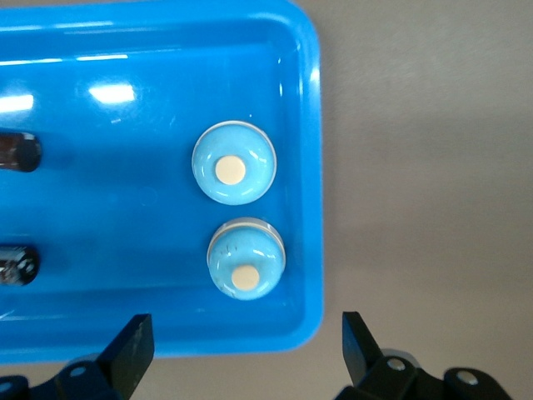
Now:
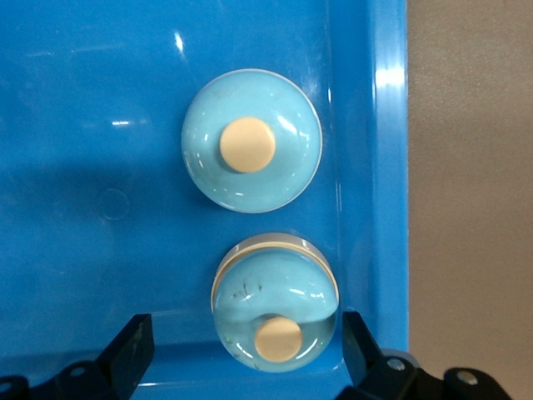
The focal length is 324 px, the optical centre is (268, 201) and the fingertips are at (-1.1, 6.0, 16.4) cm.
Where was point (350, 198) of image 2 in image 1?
[292, 197]
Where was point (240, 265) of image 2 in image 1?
[225, 236]
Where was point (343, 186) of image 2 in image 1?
[289, 189]
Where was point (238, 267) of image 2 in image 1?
[224, 237]
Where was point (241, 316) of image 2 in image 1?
[225, 265]
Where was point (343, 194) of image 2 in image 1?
[289, 193]
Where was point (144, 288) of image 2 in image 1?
[166, 249]
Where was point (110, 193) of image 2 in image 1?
[145, 189]
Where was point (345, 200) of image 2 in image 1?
[290, 198]
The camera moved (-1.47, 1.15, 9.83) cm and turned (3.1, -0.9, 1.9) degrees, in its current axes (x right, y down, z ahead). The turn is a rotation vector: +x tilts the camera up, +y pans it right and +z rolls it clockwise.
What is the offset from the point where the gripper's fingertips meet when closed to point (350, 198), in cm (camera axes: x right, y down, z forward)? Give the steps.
Match in image 1: (292, 197)
Lens distortion: small
Corrected for the turn = (292, 197) rotated by (-3.1, 0.9, -1.9) degrees = (297, 214)
Parallax in x = 297 - 350 = -53 px
Pixels from centre = 297 - 268 = 29 px
Depth = (focal length * move right - pixels from centre * move ahead) / parallax = (324 * (-1.47) - 29 * 9.83) / (-53) = (-476.28 - 285.07) / (-53) = -761.35 / (-53) = 14.4 cm
Right of the camera = (x - centre x) * depth / focal length = (350 - 268) * 14.4 / 324 = 3.6 cm
Down from the camera = (y - centre y) * depth / focal length = (198 - 201) * 14.4 / 324 = -0.1 cm
From the fingertips = (right, down, depth) - fingertips = (3.6, -0.1, 14.4) - (-1.1, 6.0, 16.4) = (4.7, -6.1, -2.0) cm
Is that point where the fingertips would close? no
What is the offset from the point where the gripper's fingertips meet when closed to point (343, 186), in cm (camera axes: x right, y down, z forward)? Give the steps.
Match in image 1: (289, 189)
Lens distortion: small
Corrected for the turn = (289, 189) rotated by (-3.1, 0.9, -1.9) degrees = (294, 206)
Parallax in x = 294 - 343 = -49 px
Pixels from centre = 294 - 268 = 26 px
Depth = (focal length * move right - pixels from centre * move ahead) / parallax = (324 * (-1.47) - 26 * 9.83) / (-49) = (-476.28 - 255.58) / (-49) = -731.86 / (-49) = 14.9 cm
Right of the camera = (x - centre x) * depth / focal length = (343 - 268) * 14.9 / 324 = 3.4 cm
Down from the camera = (y - centre y) * depth / focal length = (186 - 201) * 14.9 / 324 = -0.7 cm
From the fingertips = (right, down, depth) - fingertips = (3.4, -0.7, 14.9) - (-1.1, 6.0, 16.4) = (4.5, -6.7, -1.5) cm
Is that point where the fingertips would close? no
